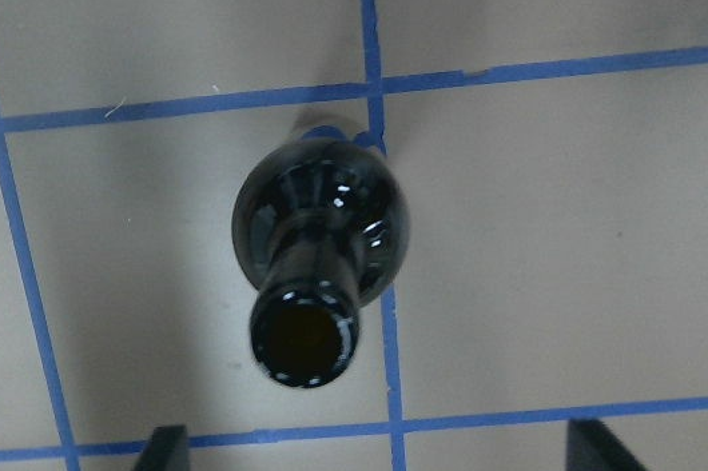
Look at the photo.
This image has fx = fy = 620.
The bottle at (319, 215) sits 8.3 cm from the gripper's fingertips.
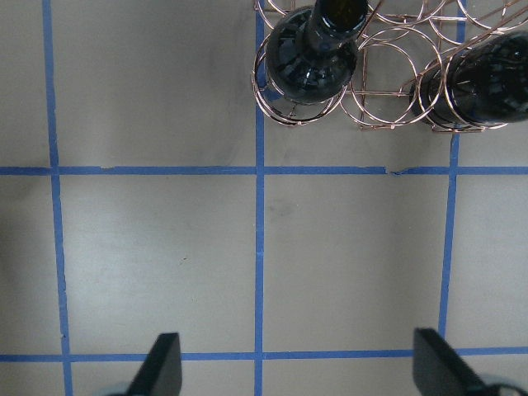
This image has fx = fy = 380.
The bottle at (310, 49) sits 18.3 cm from the gripper's fingertips.
